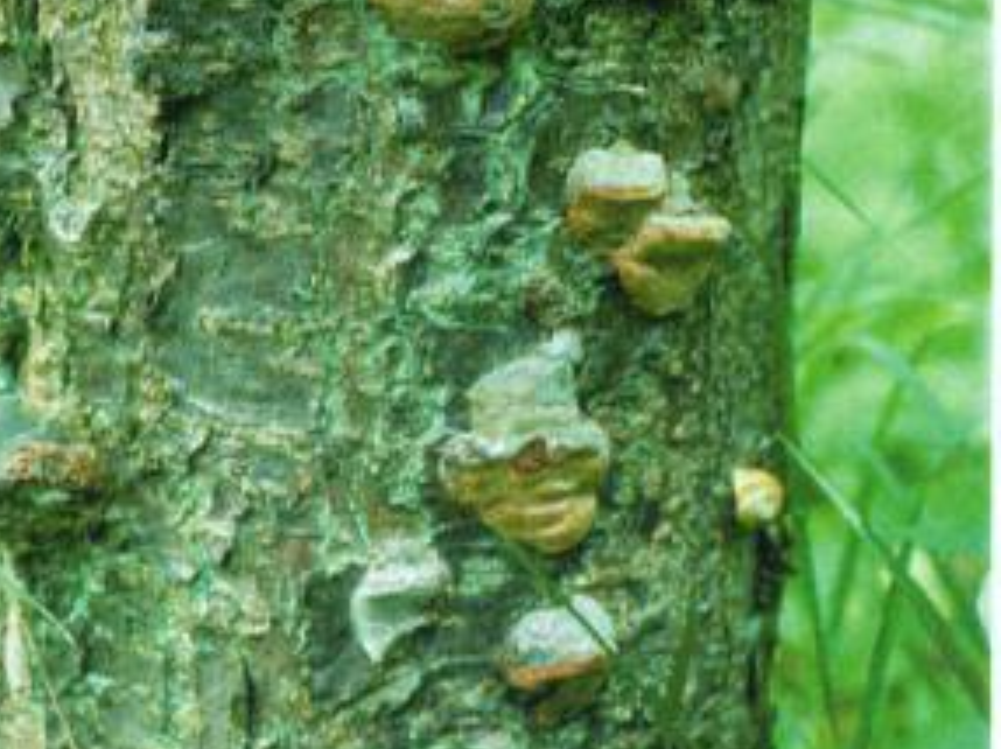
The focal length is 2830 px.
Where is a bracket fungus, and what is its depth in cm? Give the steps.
Pixel: (530, 453)
Endpoints: (530, 351), (530, 547)
Size in the image = 547 - 351 = 196 px
Actual size ≈ 4.9 cm
Distance from the camera = focal length × actual size / size in the image = 2830 × 4.9 / 196 = 70.8 cm
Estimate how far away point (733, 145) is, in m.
0.74
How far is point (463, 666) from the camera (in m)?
0.71
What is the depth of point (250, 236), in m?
0.71
